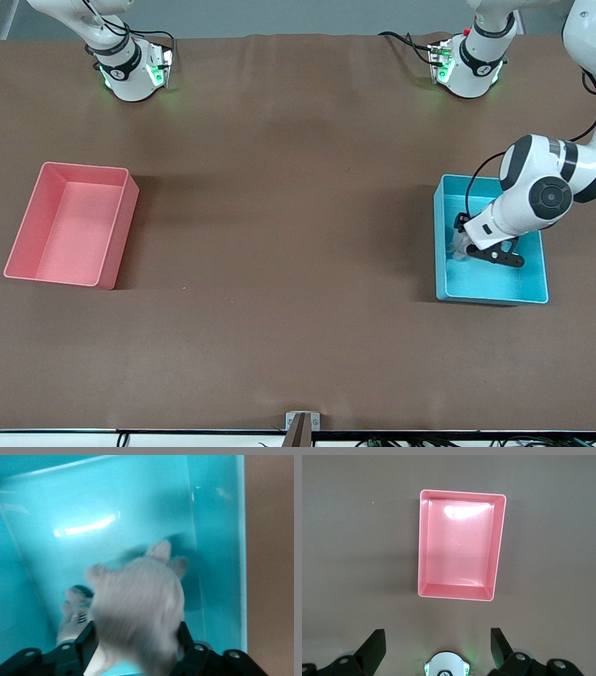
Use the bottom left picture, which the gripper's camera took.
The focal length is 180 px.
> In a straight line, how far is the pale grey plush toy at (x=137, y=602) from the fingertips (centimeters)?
The fingertips are 4.0 cm from the pale grey plush toy at (x=137, y=602).
